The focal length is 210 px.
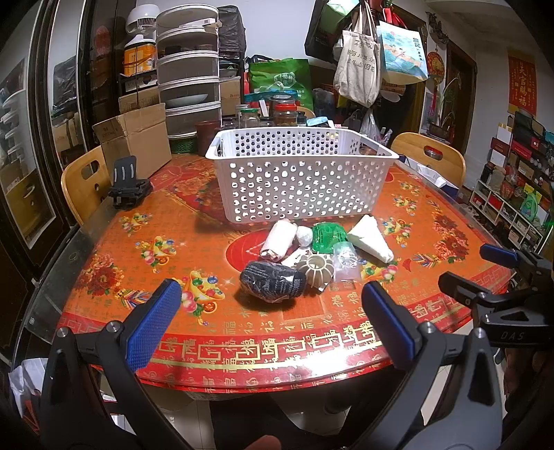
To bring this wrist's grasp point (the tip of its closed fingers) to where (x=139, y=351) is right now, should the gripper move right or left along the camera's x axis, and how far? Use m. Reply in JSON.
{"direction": "left", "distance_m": 0.048}

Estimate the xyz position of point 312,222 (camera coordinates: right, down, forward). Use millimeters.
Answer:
(64, 1, 324)

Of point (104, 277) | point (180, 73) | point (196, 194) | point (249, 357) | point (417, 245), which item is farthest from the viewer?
point (180, 73)

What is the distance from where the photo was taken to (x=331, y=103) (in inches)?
54.58

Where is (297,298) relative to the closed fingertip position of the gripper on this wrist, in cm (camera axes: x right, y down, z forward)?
(2.8, 4.5, 7.9)

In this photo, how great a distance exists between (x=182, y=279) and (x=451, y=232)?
0.47m

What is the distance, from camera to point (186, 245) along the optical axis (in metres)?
0.28

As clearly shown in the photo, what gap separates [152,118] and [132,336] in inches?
27.35

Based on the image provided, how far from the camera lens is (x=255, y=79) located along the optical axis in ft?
4.06

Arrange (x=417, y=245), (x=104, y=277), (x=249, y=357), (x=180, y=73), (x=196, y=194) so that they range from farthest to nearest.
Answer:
(x=180, y=73), (x=196, y=194), (x=417, y=245), (x=104, y=277), (x=249, y=357)

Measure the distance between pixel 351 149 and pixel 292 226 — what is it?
0.29m

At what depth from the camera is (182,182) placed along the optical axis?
21.38 inches

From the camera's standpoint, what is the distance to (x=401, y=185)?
50.0 cm

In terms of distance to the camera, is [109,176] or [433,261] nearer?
[433,261]

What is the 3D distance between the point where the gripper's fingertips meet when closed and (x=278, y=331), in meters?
0.08

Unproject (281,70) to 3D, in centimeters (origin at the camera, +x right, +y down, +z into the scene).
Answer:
(7.6, -104.0, 120.6)

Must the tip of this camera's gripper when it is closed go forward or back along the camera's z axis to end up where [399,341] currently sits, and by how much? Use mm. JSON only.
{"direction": "back", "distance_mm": 71}

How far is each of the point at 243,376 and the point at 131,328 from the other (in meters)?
0.12

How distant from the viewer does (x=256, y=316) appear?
0.19m

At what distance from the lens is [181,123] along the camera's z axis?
2.444 ft

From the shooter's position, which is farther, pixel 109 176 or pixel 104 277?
pixel 109 176

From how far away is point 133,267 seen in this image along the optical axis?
0.781 feet

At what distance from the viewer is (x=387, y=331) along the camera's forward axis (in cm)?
7.1

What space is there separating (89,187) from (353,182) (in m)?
0.80

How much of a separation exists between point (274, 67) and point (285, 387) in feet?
5.26

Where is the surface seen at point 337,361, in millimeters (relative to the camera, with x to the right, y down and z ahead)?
(58, 122, 150)
